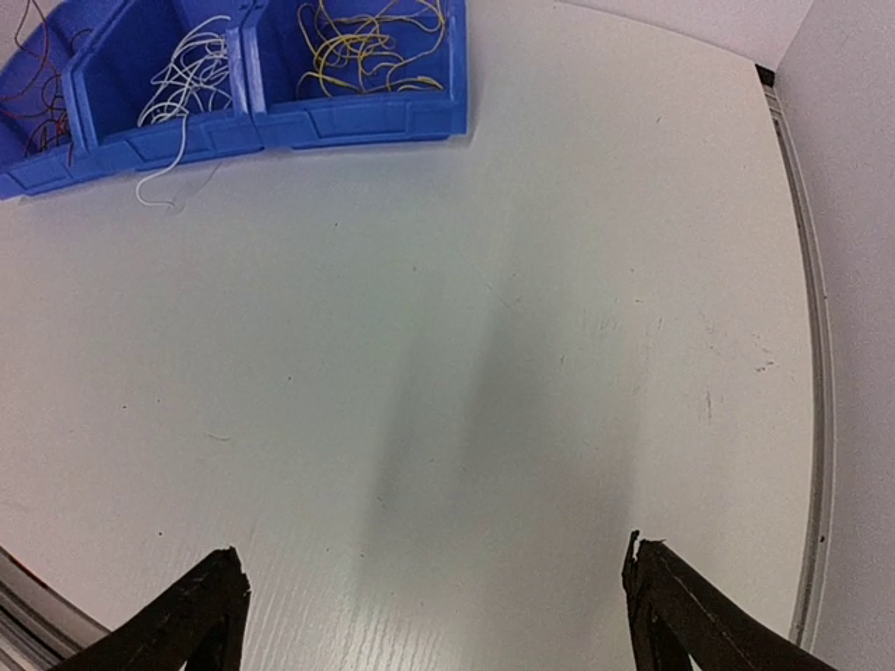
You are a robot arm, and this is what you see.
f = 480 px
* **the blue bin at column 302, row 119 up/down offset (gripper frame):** 9 centimetres up
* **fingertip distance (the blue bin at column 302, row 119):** 31 centimetres
